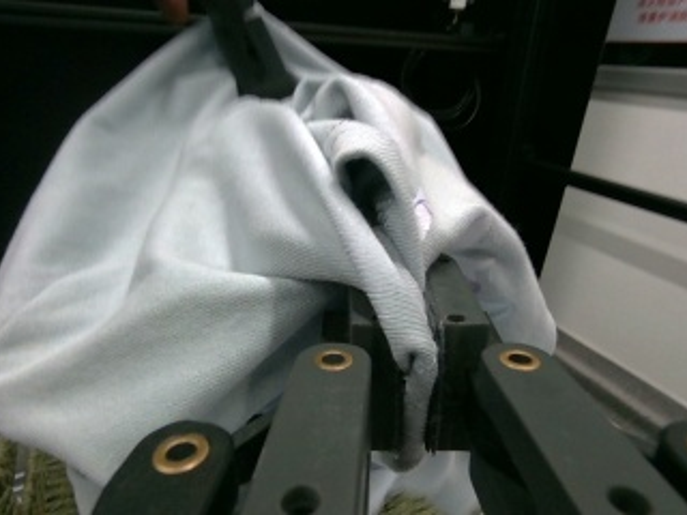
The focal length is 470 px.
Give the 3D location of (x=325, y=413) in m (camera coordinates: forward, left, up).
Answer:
(0.064, 0.002, -0.021)

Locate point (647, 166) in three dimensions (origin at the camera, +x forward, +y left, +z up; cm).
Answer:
(130.2, -87.4, 26.2)

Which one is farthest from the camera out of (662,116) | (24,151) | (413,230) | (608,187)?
(662,116)

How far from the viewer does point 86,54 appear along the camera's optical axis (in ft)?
2.95

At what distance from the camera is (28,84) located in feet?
2.89

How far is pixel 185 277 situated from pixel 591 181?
1.32 m

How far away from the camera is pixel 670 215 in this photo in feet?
3.37

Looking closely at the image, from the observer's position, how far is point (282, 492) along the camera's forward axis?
0.05 meters

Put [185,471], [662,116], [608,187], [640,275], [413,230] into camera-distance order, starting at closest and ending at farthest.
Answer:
[185,471] < [413,230] < [608,187] < [662,116] < [640,275]

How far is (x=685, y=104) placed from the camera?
120.3 cm

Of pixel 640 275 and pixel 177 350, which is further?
pixel 640 275

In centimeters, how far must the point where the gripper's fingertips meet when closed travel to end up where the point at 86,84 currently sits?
101.3

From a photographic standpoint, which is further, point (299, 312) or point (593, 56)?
point (593, 56)

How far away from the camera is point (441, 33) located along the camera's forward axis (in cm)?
131.1

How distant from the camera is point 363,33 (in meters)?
1.16

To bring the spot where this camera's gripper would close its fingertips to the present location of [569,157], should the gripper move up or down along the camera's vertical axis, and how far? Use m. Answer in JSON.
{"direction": "up", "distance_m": 0.293}

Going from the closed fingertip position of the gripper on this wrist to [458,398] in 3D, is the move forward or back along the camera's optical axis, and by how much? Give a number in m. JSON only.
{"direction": "back", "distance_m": 0.027}

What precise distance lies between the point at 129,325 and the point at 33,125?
100.5cm

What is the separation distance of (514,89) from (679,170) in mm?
501

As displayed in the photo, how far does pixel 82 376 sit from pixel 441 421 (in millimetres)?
81

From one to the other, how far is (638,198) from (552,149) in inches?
12.81

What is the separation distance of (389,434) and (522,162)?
4.792 ft

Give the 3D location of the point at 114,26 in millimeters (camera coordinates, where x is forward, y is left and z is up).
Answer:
(839, 406, 411)

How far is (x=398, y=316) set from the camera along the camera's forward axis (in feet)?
0.28

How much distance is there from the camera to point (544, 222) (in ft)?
4.66

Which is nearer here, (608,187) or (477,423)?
(477,423)

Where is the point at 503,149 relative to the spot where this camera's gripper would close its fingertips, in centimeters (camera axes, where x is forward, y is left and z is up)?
(127.9, -47.1, 33.4)
